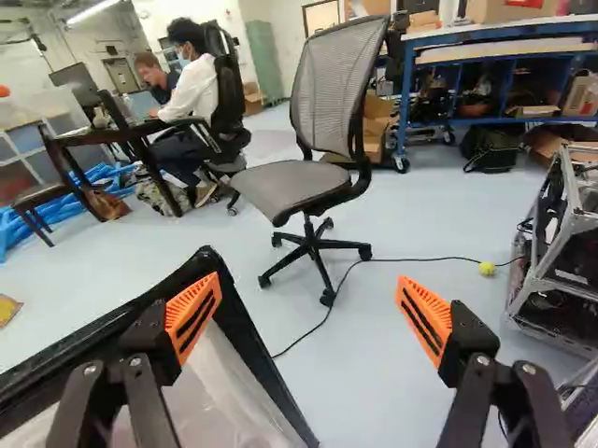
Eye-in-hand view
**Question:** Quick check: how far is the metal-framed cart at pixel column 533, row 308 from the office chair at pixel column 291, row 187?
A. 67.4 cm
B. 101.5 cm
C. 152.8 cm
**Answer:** B.

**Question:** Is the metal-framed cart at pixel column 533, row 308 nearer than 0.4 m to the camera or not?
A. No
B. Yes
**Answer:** A.

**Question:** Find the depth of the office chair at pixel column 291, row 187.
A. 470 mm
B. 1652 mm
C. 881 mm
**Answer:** C.

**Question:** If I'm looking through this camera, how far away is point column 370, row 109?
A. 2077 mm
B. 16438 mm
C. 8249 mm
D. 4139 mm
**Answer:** A.

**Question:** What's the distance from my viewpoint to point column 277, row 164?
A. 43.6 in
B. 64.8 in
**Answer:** A.

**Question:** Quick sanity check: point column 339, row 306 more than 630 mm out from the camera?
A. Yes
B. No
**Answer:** A.

